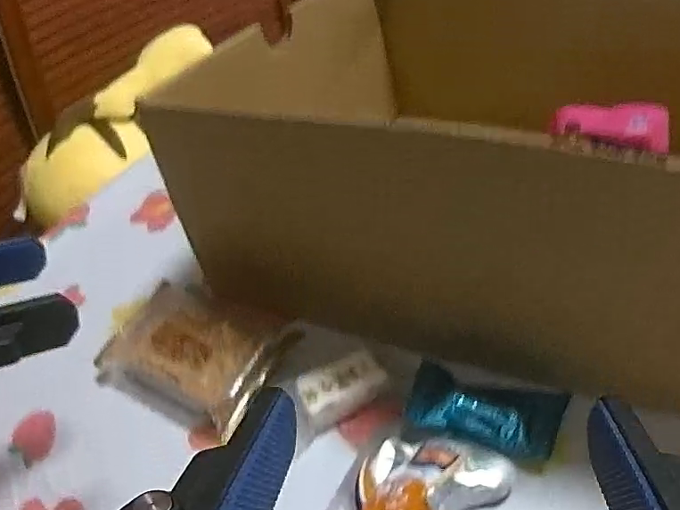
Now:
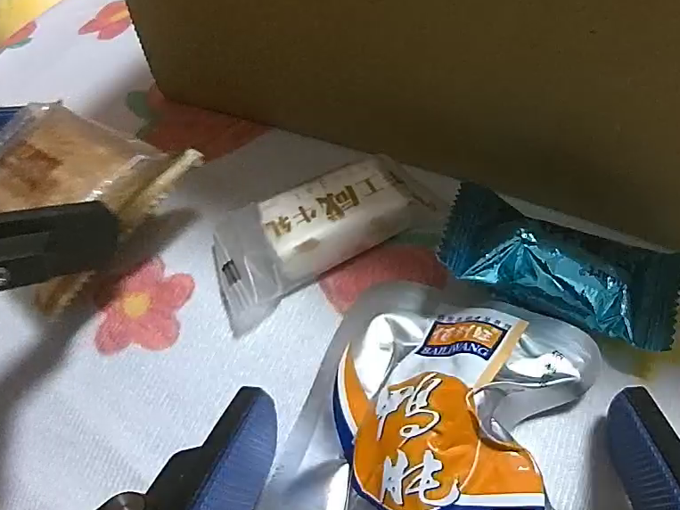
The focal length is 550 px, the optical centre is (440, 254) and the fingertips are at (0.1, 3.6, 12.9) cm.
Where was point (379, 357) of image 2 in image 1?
[385, 464]
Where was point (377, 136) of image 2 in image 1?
[363, 325]
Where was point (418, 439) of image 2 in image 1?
[395, 509]
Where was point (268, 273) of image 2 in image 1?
[305, 423]
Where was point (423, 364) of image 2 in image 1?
[407, 470]
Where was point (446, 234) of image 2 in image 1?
[411, 395]
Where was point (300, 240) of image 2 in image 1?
[323, 402]
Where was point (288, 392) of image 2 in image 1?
[323, 484]
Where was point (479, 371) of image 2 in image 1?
[436, 477]
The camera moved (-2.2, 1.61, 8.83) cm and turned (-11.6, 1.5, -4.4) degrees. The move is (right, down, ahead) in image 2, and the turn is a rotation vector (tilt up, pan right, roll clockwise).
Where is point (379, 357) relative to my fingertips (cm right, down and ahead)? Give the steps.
Same point in image 1: (385, 464)
Lens distortion: too large to triangulate
Depth ≈ 12.3 cm
Right of the camera = (x - centre x) * depth / focal length = (379 - 440) * 12.3 / 550 = -1.4 cm
Down from the camera = (y - centre y) * depth / focal length = (357 - 254) * 12.3 / 550 = 2.3 cm
From the fingertips = (right, down, depth) - fingertips = (-1.4, 2.3, 12.3) - (0.1, 3.6, 12.9) = (-1.5, -1.3, -0.6) cm
Is that point where the fingertips would close? maybe
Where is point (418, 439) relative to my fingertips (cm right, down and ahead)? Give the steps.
Same point in image 1: (395, 509)
Lens distortion: too large to triangulate
Depth ≈ 10.2 cm
Right of the camera ≈ -0.4 cm
Down from the camera ≈ 3.6 cm
From the fingertips = (right, down, depth) - fingertips = (-0.4, 3.6, 10.2) - (0.1, 3.6, 12.9) = (-0.5, 0.0, -2.7) cm
Is that point where the fingertips would close? maybe
